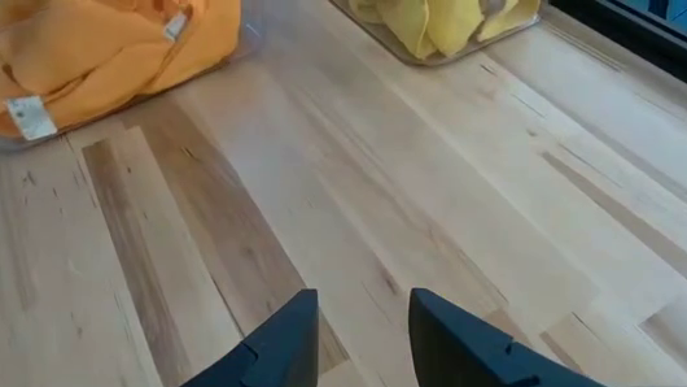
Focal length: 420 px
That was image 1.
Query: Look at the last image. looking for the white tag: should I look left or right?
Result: Left.
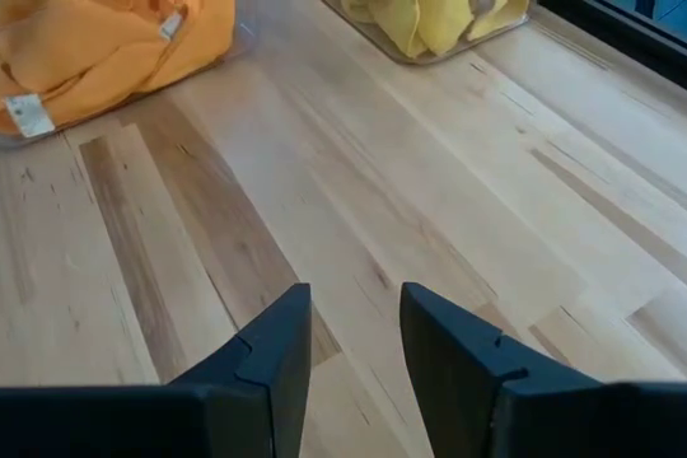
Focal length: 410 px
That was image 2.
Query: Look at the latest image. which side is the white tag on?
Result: Left.
